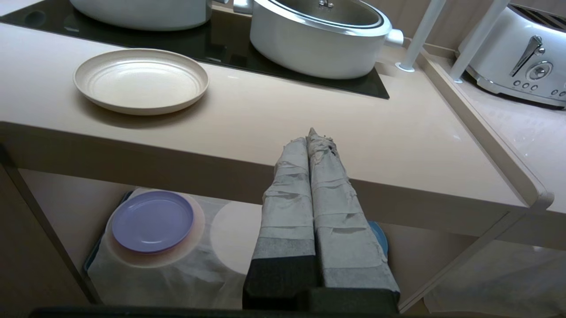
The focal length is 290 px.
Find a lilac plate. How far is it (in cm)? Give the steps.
Position in the image: (152, 221)
Edges: (112, 222), (192, 222)
Size in pixels = 192 − 112 = 80 px
True size ≈ 19.2 cm
Distance from the camera = focal length × true size ÷ size in pixels = 290 × 19.2 ÷ 80 = 69.6 cm
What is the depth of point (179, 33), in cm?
65.2
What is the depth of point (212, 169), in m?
0.396
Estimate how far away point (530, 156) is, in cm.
57.9
